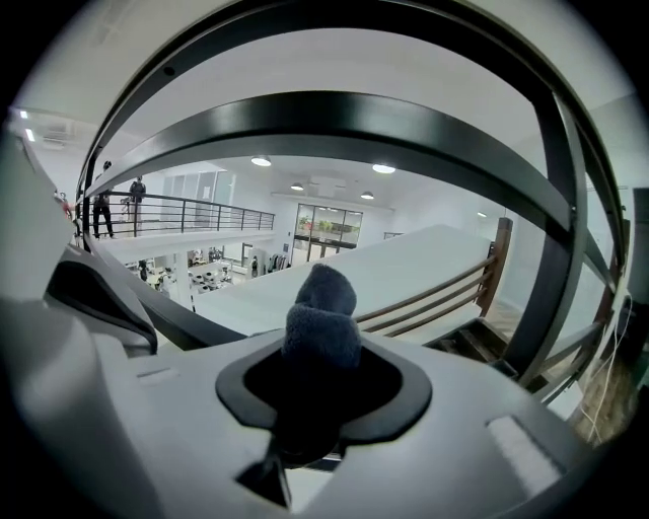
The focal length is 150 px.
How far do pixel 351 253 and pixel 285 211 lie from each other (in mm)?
6999

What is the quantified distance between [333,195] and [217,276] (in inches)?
203.12

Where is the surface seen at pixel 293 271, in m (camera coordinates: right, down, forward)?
(-0.383, 0.161, 1.668)

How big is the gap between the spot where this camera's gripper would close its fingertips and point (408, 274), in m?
1.619

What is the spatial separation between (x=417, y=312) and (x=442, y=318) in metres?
0.350

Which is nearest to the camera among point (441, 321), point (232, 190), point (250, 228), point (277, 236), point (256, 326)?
point (441, 321)

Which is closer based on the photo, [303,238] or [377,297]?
[377,297]

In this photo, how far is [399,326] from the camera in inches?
60.56

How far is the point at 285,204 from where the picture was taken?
759.3 centimetres

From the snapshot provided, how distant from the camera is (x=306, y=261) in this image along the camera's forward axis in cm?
825.6

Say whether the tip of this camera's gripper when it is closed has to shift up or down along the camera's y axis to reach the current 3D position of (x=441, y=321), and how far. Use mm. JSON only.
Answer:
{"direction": "down", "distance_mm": 698}

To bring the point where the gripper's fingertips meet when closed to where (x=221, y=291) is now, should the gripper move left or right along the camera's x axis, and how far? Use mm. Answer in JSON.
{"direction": "left", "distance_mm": 1491}

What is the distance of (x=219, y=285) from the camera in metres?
4.732

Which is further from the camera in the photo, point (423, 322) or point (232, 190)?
point (232, 190)

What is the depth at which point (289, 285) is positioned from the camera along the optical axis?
66.78 inches

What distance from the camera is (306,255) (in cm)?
820.2

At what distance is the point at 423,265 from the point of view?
144.9cm

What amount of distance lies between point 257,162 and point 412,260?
3990mm

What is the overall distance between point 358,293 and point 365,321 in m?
0.342

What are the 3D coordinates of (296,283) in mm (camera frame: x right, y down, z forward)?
(-353, 299, 1679)

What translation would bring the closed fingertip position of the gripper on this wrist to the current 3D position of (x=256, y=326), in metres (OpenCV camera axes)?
(-0.965, 0.896, 1.745)

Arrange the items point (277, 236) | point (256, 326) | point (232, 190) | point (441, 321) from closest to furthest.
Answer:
point (441, 321), point (256, 326), point (232, 190), point (277, 236)

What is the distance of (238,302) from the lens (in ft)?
6.054

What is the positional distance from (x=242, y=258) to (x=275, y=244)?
99.06 inches

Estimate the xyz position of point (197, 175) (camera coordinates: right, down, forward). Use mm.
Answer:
(-5299, -3278, 4654)

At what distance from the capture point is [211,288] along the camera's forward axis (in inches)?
170.02

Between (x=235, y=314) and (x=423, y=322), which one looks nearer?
(x=423, y=322)
